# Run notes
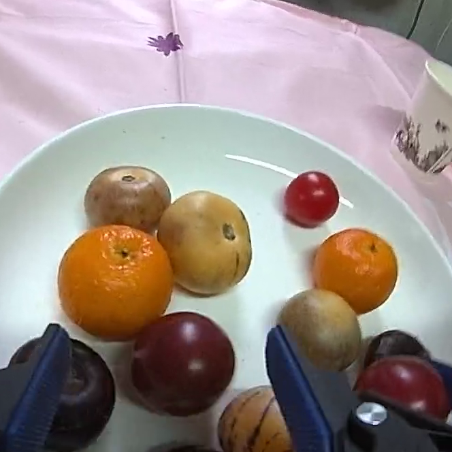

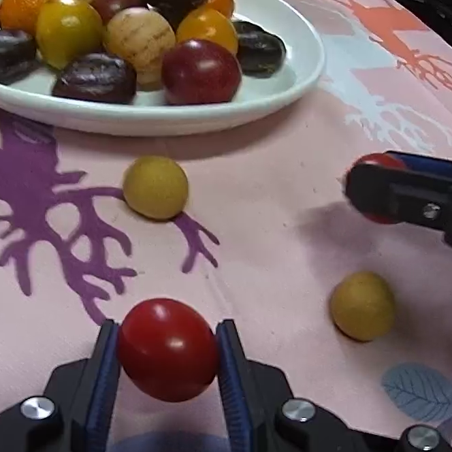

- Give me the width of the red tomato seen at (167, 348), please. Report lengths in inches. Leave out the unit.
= 1.0
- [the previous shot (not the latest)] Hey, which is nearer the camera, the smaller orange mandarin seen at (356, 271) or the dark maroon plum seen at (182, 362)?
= dark maroon plum
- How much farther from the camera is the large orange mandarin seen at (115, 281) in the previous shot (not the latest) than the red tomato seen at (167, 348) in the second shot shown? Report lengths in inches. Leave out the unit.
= 1.9
